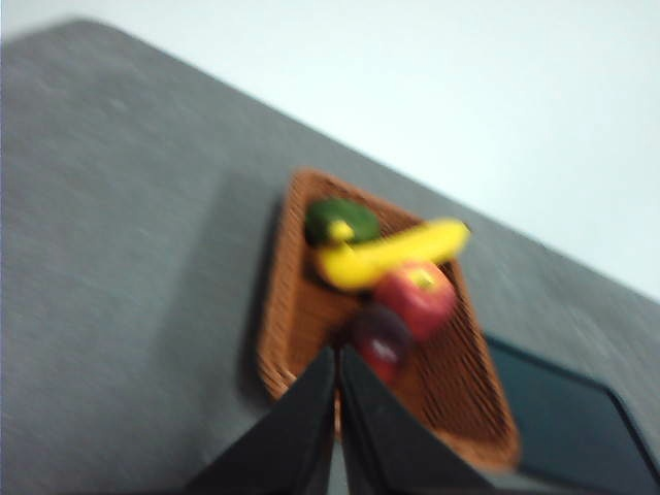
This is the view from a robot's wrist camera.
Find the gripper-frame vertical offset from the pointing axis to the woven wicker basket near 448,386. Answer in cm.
17.1 down
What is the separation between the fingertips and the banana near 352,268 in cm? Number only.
28.0
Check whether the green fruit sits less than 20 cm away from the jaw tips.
no
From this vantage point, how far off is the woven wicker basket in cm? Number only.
38.7
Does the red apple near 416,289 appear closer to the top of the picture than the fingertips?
yes
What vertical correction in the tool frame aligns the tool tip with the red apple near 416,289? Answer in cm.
9.8 down
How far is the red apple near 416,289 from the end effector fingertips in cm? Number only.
27.6
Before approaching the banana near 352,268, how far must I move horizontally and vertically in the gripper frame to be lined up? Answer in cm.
1.1 to the right; 8.6 down
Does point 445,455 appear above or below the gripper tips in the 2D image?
below
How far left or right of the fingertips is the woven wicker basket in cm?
9.0 to the right
